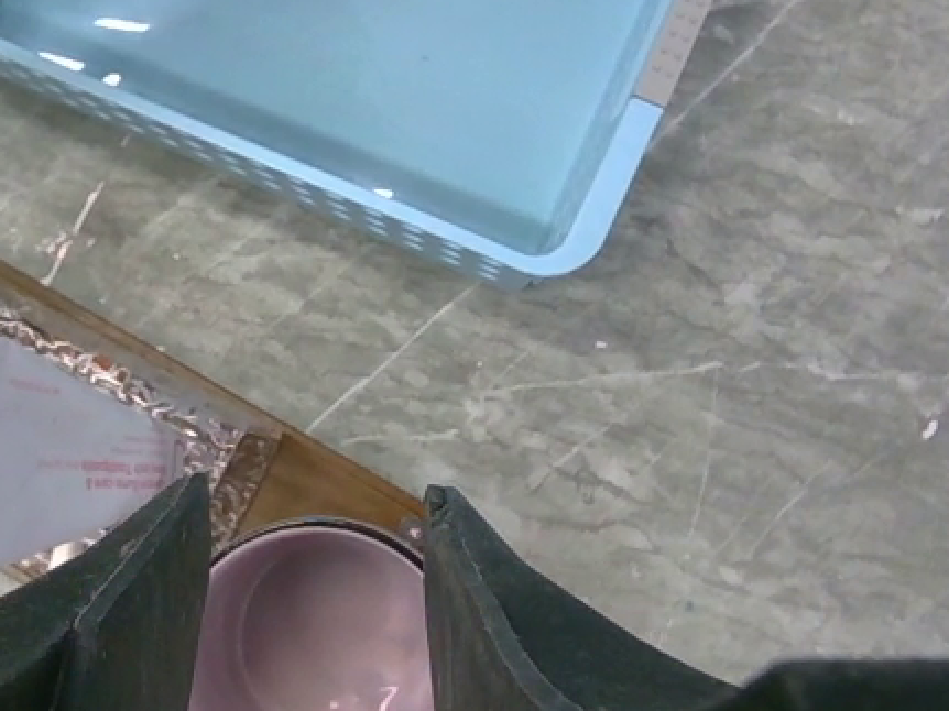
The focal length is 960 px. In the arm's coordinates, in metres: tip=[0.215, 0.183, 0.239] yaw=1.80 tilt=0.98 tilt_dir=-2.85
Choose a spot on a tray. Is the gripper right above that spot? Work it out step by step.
Tray: at (344, 480)
Going straight down, the gripper lands at: (386, 493)
Error right in the picture ≈ -0.015 m
Error up in the picture ≈ 0.005 m
Picture right, in the arm's axes = (cos(yaw), sin(yaw)) = (cos(1.80), sin(1.80)) = (-0.227, 0.974)
Picture up, in the arm's axes = (-sin(yaw), cos(yaw)) = (-0.974, -0.227)
Move = error right × picture right + error up × picture up = -0.015 × (-0.227, 0.974) + 0.005 × (-0.974, -0.227) = (-0.001, -0.016) m
Target = tip + move = (0.215, 0.183) + (-0.001, -0.016) = (0.214, 0.167) m
Distance to move = √((-0.001)² + (-0.016)²) = 0.016 m
Lined up (within 0.02 m)? 0.016 < 0.02, so yes
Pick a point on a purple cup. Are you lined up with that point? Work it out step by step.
Purple cup: at (309, 683)
Going straight down, the gripper lands at: (386, 493)
Error right in the picture ≈ -0.027 m
Error up in the picture ≈ -0.068 m
Picture right, in the arm's axes = (cos(yaw), sin(yaw)) = (cos(1.80), sin(1.80)) = (-0.227, 0.974)
Picture up, in the arm's axes = (-sin(yaw), cos(yaw)) = (-0.974, -0.227)
Move = error right × picture right + error up × picture up = -0.027 × (-0.227, 0.974) + (-0.068) × (-0.974, -0.227) = (0.072, -0.011) m
Target = tip + move = (0.215, 0.183) + (0.072, -0.011) = (0.287, 0.172) m
Distance to move = √(0.072² + (-0.011)²) = 0.073 m
Lined up (within 0.02 m)? 0.073 ≥ 0.02, so no
